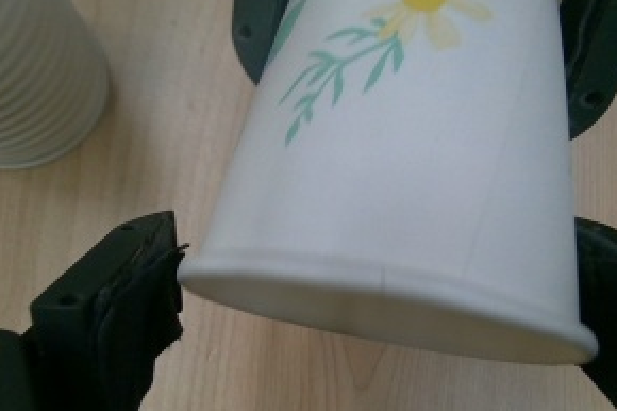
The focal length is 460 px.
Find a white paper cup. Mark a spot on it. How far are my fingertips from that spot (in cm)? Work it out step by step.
Where the fingertips would meet: at (349, 263), depth ≈ 11.4 cm
White paper cup: at (390, 235), depth ≈ 5.4 cm
Ahead = object depth − fingertip depth = 5.4 − 11.4 = -6.0 cm
Right of the fingertips ≈ 0.0 cm
Down from the fingertips ≈ -0.7 cm
Total distance = √(ahead² + right² + down²) = √((-6.0)² + 0.0² + (-0.7)²) = 6.0 cm
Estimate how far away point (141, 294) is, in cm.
7.7
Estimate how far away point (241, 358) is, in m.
0.174
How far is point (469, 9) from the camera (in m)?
0.063
